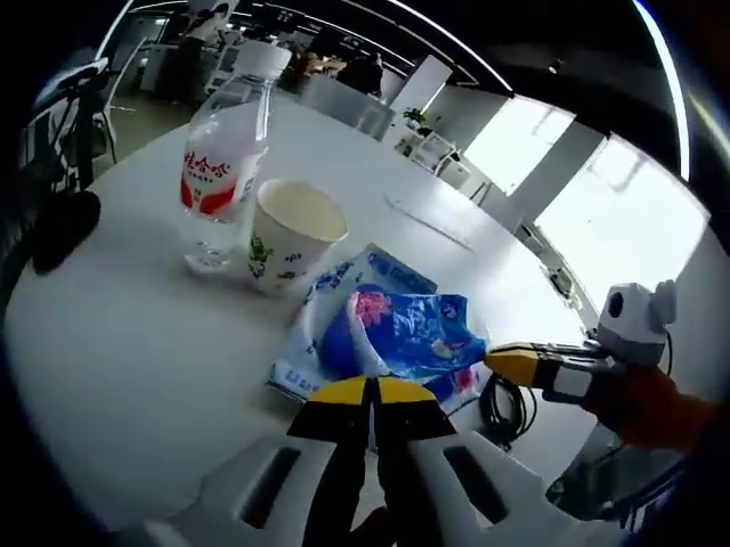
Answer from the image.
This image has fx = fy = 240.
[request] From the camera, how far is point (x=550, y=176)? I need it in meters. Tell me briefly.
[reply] Depth: 2.37 metres.
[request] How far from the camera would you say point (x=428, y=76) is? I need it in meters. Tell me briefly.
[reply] 4.40 metres, roughly.
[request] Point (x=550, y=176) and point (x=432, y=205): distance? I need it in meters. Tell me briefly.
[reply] About 3.00 metres apart.
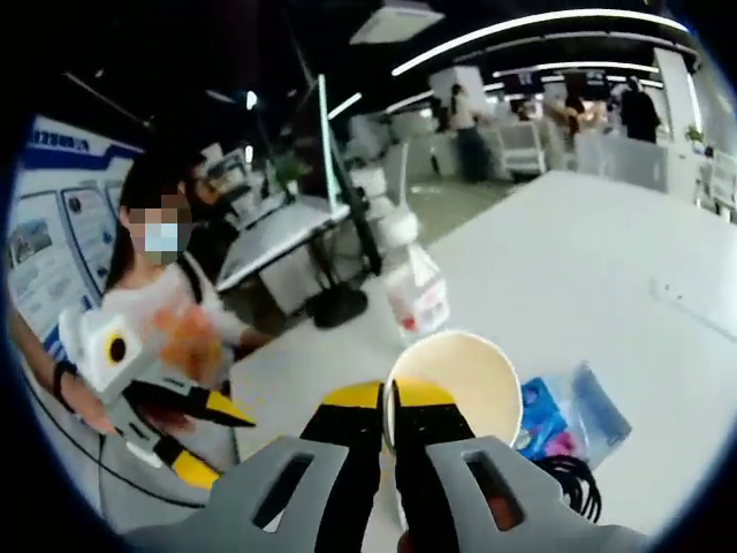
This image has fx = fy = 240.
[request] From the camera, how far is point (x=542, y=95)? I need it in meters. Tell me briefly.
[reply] Depth: 1.93 metres.
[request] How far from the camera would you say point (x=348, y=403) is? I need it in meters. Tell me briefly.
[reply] 0.08 metres, roughly.
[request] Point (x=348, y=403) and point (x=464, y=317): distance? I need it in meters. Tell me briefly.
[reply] About 0.27 metres apart.
